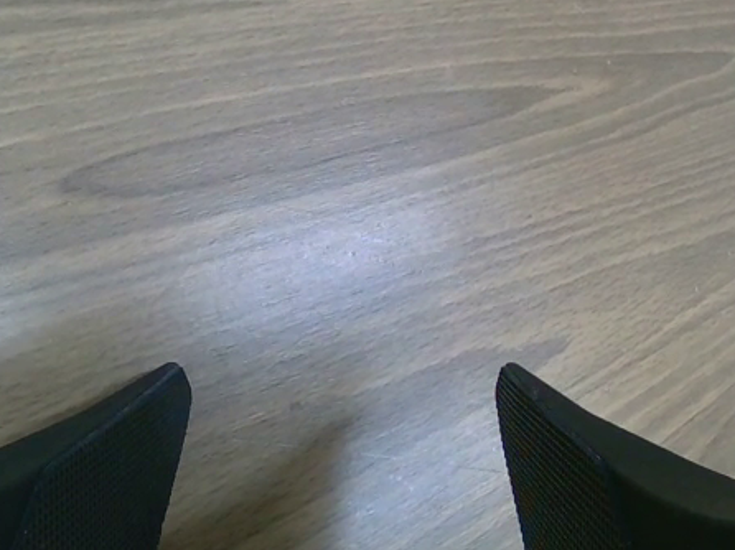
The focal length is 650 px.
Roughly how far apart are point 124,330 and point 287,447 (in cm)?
4.9

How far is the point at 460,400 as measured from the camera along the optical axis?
7.36 inches

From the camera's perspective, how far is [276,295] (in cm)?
16.7

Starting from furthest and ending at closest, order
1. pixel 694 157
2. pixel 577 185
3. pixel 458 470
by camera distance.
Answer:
pixel 694 157 > pixel 577 185 > pixel 458 470

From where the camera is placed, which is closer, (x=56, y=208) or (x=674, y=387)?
(x=56, y=208)

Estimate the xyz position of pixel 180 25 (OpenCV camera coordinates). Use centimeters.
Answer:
(-4.8, -6.4, 16.7)

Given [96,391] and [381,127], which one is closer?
[96,391]

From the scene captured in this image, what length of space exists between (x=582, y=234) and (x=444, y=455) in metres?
0.090

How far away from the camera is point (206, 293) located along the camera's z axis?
0.159 metres

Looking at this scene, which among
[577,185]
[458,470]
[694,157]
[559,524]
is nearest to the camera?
[559,524]

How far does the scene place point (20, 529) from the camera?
78 mm

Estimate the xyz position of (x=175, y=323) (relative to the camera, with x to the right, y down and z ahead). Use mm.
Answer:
(-46, 12, 155)

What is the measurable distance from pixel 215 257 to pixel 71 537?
0.083 m

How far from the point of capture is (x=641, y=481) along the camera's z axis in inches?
3.12

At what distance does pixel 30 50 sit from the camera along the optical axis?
15.0 centimetres

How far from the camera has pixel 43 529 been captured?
83mm

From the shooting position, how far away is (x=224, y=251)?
0.535 ft

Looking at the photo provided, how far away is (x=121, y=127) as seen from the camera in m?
0.157

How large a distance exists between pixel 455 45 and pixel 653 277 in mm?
107

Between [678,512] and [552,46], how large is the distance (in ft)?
0.635

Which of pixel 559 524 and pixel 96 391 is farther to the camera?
pixel 96 391

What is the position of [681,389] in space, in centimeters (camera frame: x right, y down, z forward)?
(11.2, 4.1, 22.8)
